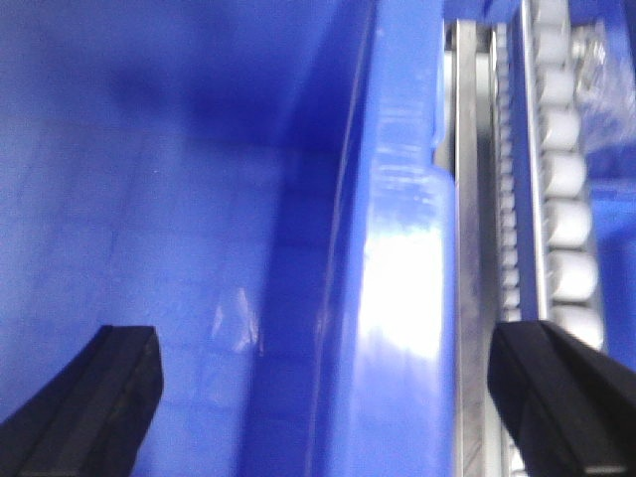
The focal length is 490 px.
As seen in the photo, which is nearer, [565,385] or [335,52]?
[565,385]

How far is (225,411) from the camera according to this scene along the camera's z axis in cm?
25.2

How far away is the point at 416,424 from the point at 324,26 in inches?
7.26

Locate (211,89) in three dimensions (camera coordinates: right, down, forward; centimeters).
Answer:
(-5.7, -7.3, 26.6)

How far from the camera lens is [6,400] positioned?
253 millimetres

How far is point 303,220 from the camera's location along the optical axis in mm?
292

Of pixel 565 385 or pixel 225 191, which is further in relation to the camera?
pixel 225 191

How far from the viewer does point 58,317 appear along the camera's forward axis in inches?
10.51

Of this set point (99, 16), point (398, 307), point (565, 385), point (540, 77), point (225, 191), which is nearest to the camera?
point (565, 385)

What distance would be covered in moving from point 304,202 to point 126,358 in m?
0.205

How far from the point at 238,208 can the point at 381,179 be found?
0.164 m

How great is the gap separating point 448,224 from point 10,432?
10.8 centimetres

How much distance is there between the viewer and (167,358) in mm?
261

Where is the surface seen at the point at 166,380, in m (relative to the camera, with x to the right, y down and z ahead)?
(-0.078, 0.081, 0.256)

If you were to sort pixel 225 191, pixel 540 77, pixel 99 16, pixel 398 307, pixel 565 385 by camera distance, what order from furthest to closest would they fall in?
1. pixel 540 77
2. pixel 225 191
3. pixel 99 16
4. pixel 398 307
5. pixel 565 385

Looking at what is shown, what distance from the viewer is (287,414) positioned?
25.3cm

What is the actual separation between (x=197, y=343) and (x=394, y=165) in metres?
0.170

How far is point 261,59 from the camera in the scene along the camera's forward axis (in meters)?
0.246

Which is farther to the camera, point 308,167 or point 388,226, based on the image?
point 308,167

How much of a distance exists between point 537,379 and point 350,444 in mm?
46

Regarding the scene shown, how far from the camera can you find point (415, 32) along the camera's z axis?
16.2 centimetres

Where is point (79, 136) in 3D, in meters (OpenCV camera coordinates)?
(-0.145, -0.053, 0.301)

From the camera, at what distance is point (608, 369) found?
8.7 cm
